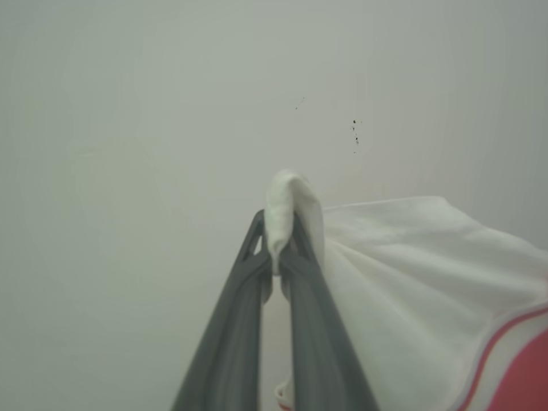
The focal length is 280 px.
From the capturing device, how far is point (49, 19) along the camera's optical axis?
0.39 meters

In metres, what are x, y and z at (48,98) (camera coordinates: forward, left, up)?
(0.394, 0.319, 0.151)

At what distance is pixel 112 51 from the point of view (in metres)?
0.40

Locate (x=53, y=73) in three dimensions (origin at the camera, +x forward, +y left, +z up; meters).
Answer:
(0.394, 0.314, 0.188)

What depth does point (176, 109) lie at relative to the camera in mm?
422

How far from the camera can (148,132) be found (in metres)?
0.42

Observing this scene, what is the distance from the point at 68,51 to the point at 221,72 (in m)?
0.22

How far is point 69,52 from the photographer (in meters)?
0.40

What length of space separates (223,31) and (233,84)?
0.08 metres

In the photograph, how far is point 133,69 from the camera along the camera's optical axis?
0.41m

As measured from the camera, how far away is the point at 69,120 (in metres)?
0.40

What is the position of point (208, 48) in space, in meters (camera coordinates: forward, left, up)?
(0.422, 0.100, 0.242)

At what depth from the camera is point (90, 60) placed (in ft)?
1.32

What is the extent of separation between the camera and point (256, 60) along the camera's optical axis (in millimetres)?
439
